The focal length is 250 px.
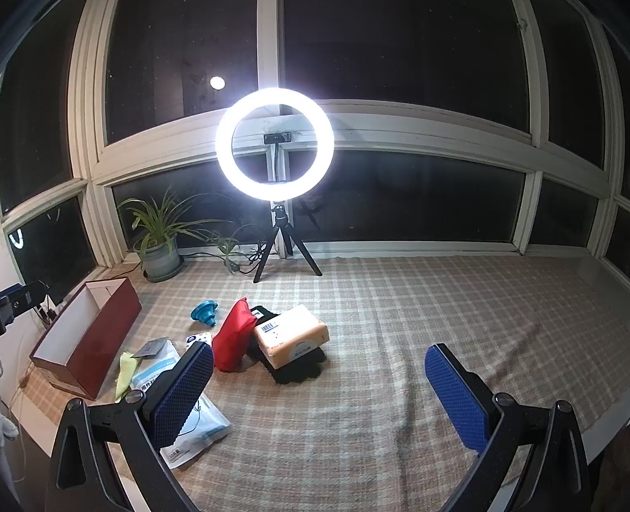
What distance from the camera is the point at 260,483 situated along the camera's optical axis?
0.713 feet

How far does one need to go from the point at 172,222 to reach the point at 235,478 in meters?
0.705

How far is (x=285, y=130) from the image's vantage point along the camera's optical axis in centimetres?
57.7

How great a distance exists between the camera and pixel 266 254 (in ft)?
2.053

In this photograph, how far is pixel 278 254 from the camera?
0.775 meters

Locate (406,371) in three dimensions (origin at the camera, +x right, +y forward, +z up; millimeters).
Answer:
(155, 374, -194)

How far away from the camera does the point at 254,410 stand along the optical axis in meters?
0.323

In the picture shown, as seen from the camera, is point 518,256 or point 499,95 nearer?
point 499,95

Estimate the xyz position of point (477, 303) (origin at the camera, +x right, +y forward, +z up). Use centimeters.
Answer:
(39.5, 51.4, -11.1)

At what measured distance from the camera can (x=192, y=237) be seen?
0.789 metres

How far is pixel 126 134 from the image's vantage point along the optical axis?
0.585 m

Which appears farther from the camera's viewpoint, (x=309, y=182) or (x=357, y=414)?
(x=309, y=182)

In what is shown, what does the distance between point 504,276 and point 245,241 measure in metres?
0.833

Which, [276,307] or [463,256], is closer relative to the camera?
[276,307]

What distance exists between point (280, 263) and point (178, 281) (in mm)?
311

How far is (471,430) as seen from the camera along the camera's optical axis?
0.191 feet

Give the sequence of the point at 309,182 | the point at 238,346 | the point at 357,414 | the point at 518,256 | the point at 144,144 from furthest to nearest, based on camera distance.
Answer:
the point at 518,256 → the point at 144,144 → the point at 309,182 → the point at 238,346 → the point at 357,414

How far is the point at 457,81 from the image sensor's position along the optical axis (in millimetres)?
521

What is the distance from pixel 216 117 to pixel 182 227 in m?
0.341

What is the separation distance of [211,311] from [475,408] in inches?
20.86

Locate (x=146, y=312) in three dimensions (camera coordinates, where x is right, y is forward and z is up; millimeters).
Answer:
(-436, 534, -140)

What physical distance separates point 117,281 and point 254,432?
512 mm

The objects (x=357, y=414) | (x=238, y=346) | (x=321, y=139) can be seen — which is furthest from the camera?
(x=321, y=139)
